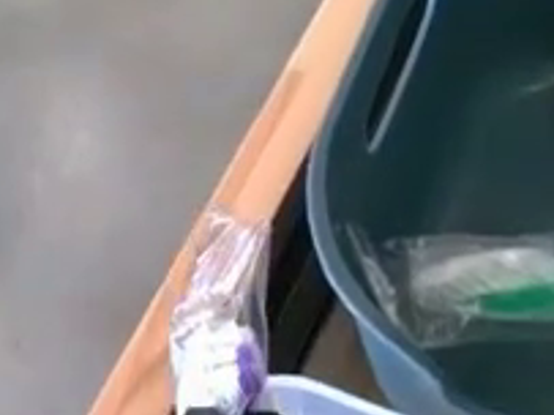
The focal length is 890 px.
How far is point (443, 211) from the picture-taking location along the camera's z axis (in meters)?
0.226

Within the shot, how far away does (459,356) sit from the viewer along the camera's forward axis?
202mm

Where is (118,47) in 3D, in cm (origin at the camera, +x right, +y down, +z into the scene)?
(-26.0, -25.6, 144.9)

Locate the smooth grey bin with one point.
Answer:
[421,116]

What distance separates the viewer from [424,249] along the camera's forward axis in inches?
8.15

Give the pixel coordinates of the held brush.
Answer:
(219, 334)

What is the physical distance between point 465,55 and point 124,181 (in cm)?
109.7

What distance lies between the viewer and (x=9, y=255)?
4.082 feet

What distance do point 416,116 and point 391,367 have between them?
0.085 meters

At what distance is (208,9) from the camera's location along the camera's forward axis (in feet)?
4.847

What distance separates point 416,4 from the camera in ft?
0.627

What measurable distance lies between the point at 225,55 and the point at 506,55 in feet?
3.924

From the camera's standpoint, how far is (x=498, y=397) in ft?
0.655

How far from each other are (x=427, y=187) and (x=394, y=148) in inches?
1.05

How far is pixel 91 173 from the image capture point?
1314 millimetres

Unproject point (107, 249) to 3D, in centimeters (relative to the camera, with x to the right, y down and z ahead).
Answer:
(-24.1, 6.0, 123.5)
